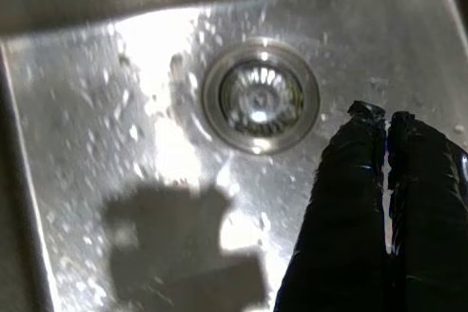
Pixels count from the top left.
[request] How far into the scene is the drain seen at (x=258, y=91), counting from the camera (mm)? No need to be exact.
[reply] 626 mm
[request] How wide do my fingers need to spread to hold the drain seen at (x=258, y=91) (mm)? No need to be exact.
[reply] 114 mm
